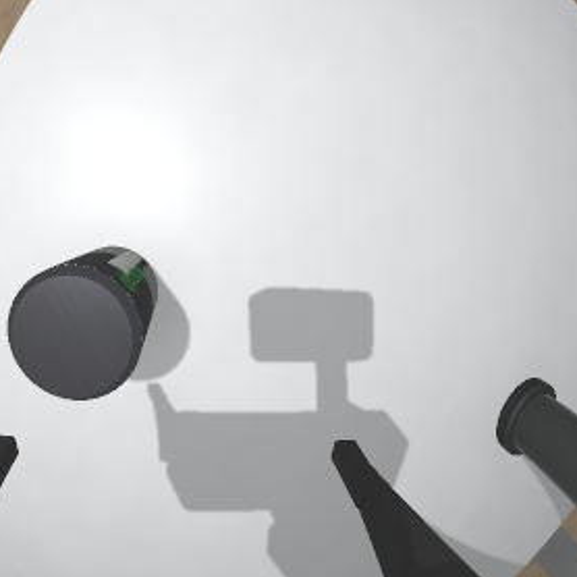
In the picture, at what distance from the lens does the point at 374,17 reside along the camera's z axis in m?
0.283

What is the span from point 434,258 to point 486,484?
296 mm

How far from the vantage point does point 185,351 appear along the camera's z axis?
290mm

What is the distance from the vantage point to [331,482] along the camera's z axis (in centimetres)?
34.9

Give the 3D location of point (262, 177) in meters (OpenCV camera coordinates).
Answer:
(-0.016, -0.081, 0.283)

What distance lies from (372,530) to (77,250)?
260mm

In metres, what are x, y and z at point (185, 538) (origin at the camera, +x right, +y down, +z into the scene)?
(-0.091, 0.246, 0.324)

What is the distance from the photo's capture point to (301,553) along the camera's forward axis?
36.3cm

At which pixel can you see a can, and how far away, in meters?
(84, 322), 0.153 meters

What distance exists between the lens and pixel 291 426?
325 mm

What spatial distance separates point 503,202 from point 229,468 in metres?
0.355

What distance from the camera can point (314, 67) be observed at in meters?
0.278

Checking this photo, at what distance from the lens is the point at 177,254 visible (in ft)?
0.907

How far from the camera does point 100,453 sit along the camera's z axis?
0.940 feet
